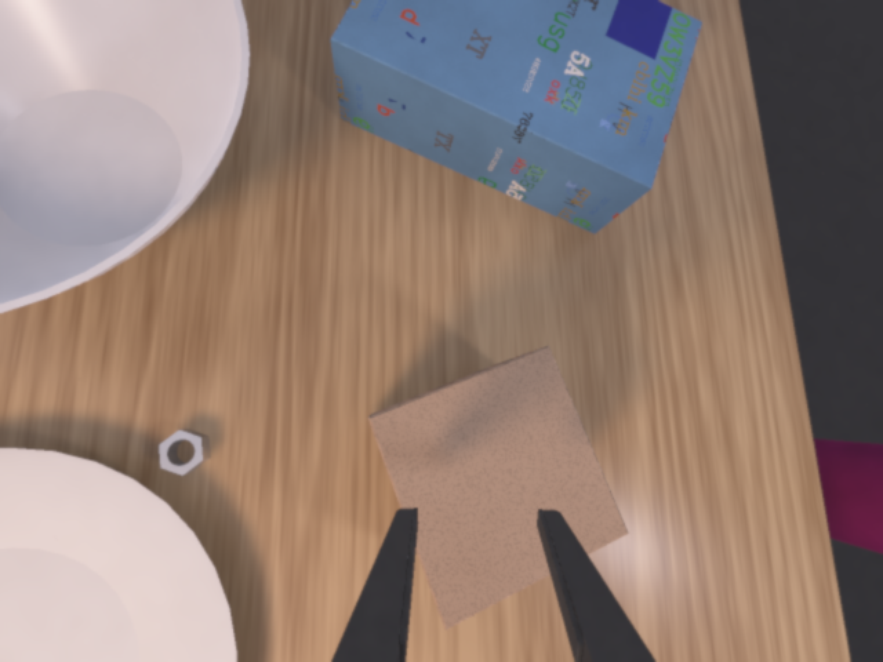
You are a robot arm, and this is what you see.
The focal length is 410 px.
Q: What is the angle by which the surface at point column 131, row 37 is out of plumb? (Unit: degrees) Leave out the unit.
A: 37
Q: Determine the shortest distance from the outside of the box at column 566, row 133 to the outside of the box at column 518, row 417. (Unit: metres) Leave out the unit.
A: 0.106
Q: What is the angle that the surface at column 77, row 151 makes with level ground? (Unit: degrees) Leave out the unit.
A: 0
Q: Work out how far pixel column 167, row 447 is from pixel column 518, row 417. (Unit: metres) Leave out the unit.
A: 0.172
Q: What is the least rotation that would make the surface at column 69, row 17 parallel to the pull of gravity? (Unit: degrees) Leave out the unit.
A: 37
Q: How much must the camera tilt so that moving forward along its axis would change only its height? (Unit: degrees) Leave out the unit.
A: 13
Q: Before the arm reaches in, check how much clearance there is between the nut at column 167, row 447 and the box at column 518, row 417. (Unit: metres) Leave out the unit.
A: 0.085
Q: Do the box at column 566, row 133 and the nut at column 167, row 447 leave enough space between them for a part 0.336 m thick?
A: No
